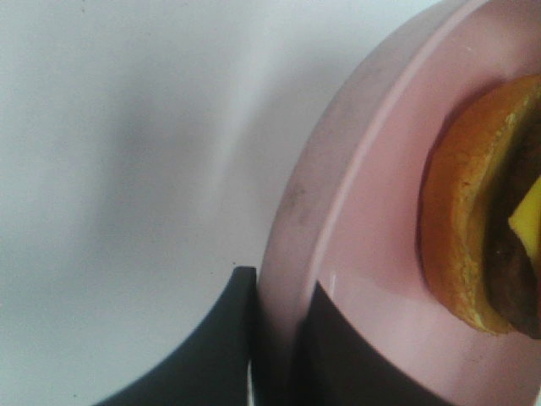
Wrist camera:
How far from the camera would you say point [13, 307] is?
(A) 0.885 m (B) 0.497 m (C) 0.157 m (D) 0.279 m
C
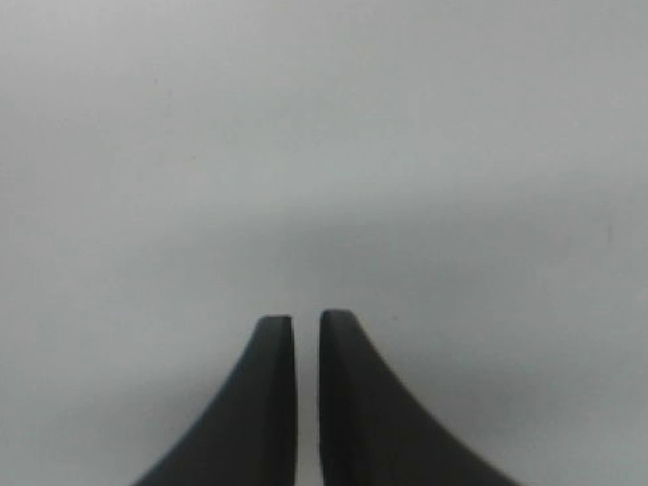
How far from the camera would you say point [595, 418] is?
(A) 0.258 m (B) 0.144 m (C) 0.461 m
A
